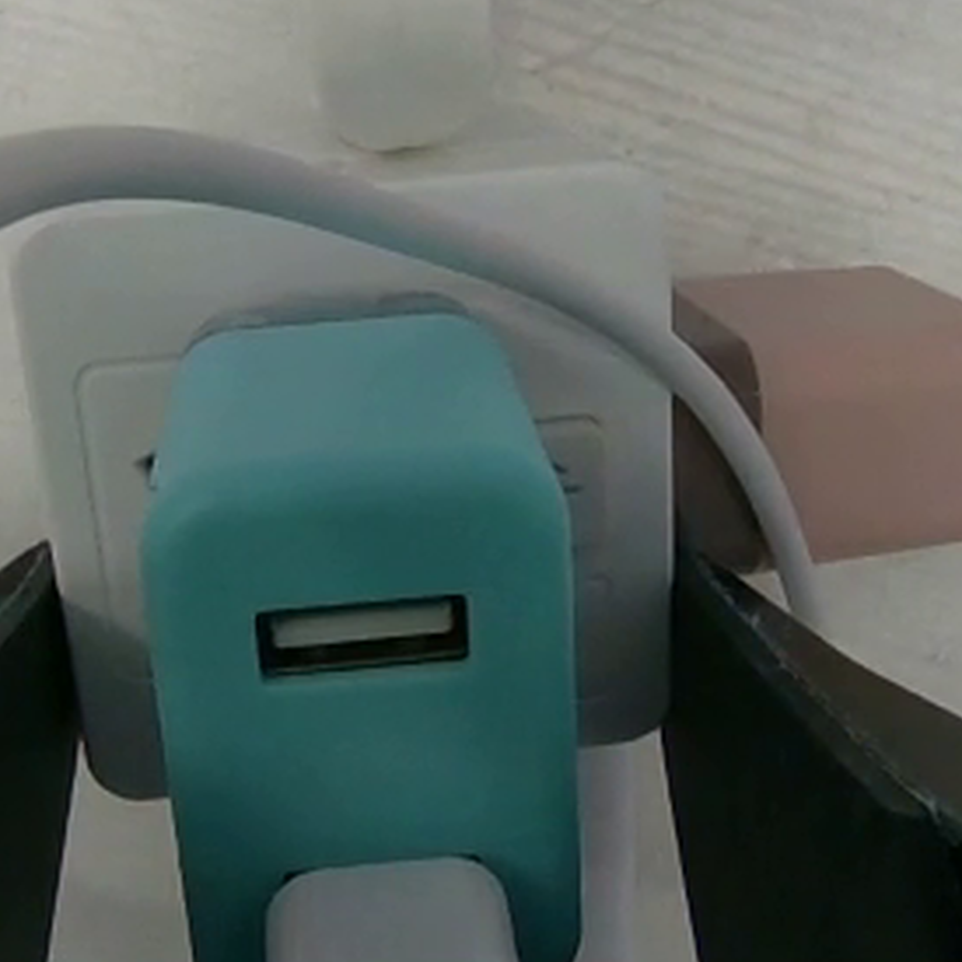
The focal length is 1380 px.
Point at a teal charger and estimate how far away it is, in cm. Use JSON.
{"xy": [355, 536], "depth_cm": 9.7}
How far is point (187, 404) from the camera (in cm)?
10.9
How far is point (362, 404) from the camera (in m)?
0.105
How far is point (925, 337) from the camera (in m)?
0.151
